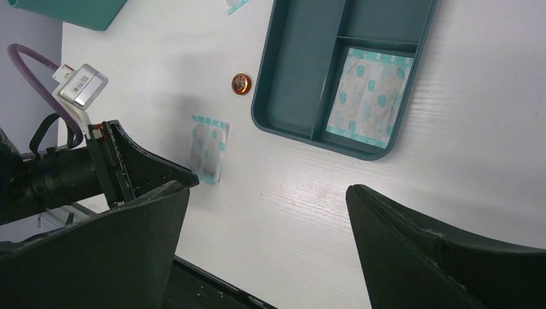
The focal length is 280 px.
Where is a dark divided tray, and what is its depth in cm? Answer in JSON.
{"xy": [317, 27], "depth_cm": 30.1}
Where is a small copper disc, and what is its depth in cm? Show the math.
Pixel: (241, 83)
Opposite edges: (241, 73), (241, 94)
Size in pixels = 94 - 73 = 21 px
True size ~ 2.5 cm
Distance = focal length * true size / size in pixels = 280 * 2.5 / 21 = 33.3 cm
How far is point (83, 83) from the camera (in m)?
0.277
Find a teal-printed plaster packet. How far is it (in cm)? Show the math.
Pixel: (376, 72)
Opposite edges: (356, 140), (381, 53)
Size in pixels = sqrt((381 - 356)**2 + (140 - 53)**2) = 91 px
True size ~ 8.8 cm
Distance = focal length * true size / size in pixels = 280 * 8.8 / 91 = 27.1 cm
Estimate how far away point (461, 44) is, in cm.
23.8
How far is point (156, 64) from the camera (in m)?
0.433
